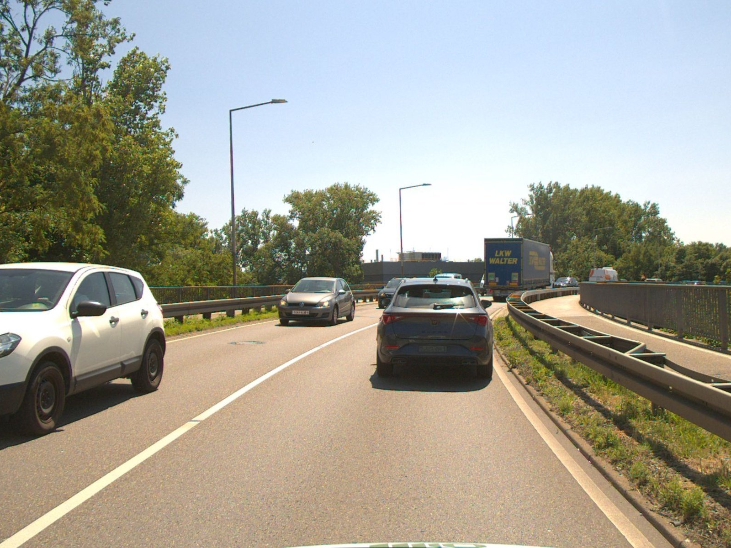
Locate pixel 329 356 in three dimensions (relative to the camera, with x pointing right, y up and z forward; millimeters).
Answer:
(-673, -1467, 13696)

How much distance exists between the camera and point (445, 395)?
934 cm

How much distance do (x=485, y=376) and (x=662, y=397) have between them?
4.81 meters

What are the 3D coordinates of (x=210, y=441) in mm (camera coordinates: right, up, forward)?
(-1412, -1450, 6769)

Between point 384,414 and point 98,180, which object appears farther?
point 98,180

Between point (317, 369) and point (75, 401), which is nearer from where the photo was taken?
point (75, 401)

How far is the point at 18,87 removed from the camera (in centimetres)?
1815

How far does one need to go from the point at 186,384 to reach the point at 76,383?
2653mm

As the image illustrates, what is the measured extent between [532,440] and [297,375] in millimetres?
5191

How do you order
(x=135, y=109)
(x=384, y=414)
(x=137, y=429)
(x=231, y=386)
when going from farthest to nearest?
(x=135, y=109)
(x=231, y=386)
(x=384, y=414)
(x=137, y=429)

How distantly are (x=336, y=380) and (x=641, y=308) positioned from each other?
33.0ft

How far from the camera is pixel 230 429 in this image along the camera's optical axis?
285 inches

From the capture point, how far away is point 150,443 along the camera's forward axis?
6.66m

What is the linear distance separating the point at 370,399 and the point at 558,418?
2.40 m

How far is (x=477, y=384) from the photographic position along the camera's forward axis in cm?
1015

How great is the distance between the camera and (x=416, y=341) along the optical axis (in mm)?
9873

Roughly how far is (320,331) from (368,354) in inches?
246

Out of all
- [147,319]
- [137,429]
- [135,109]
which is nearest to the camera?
[137,429]

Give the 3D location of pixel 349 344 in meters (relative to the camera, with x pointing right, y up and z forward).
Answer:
(-0.34, -1.47, 16.16)

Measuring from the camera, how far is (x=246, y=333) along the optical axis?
63.2 feet

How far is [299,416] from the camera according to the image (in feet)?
25.8

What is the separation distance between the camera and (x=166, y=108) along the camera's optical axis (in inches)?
990

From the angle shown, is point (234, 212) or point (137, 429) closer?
point (137, 429)
